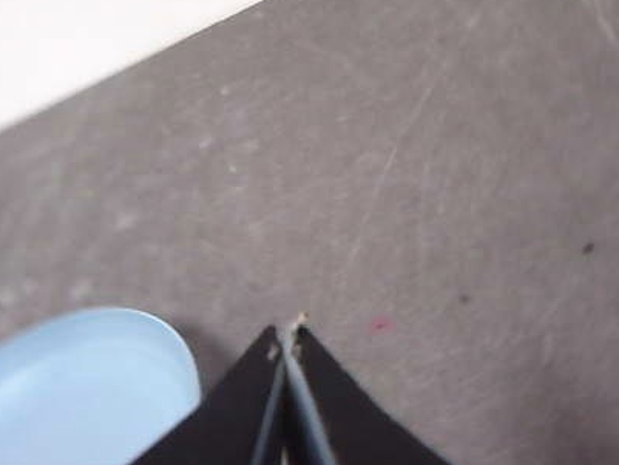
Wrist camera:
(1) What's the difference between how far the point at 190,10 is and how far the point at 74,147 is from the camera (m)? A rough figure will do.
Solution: approx. 0.10 m
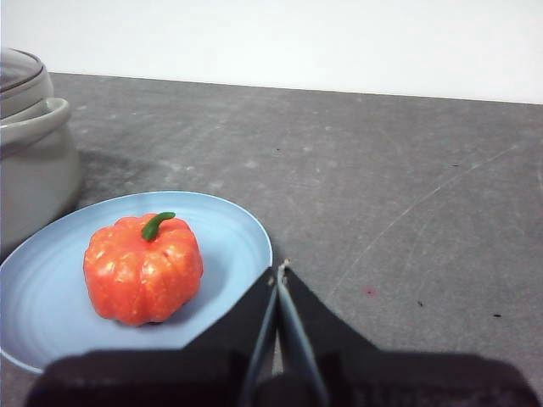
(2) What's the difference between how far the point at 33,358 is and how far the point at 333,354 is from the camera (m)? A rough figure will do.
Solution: approx. 0.17 m
